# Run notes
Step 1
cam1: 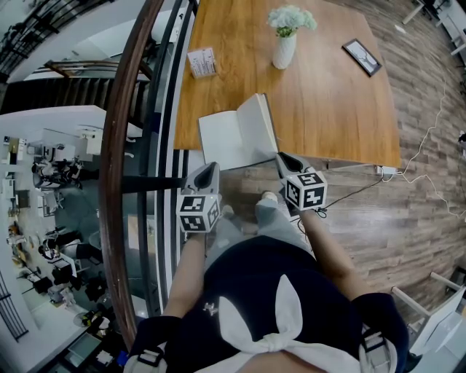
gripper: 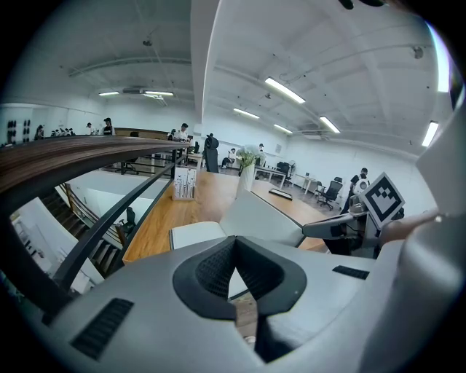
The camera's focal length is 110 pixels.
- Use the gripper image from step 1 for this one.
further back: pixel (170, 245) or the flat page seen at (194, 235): the flat page seen at (194, 235)
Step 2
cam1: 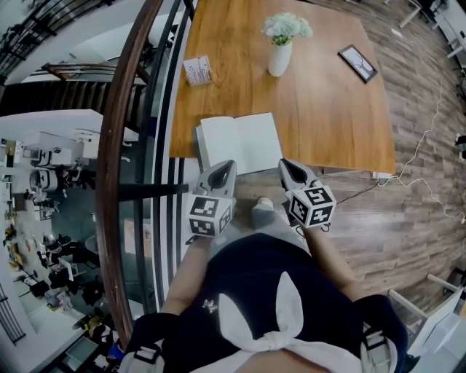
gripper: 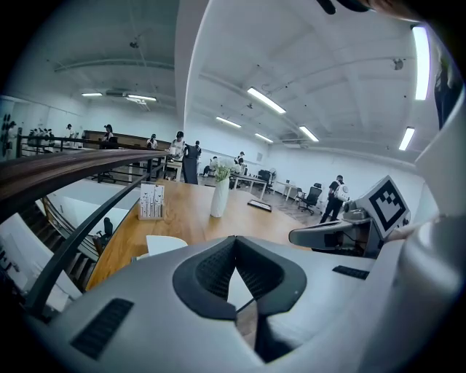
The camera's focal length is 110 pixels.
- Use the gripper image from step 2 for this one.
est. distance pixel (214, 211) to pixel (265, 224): 30 centimetres
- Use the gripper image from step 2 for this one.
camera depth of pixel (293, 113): 347 centimetres
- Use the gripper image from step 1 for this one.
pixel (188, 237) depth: 26 centimetres
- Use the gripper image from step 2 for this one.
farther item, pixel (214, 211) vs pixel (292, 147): pixel (292, 147)
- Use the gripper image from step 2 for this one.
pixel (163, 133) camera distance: 446 centimetres
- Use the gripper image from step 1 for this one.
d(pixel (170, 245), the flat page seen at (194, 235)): 7 centimetres
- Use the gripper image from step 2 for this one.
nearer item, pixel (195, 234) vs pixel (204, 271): pixel (204, 271)
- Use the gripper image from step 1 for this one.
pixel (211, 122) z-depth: 520 centimetres
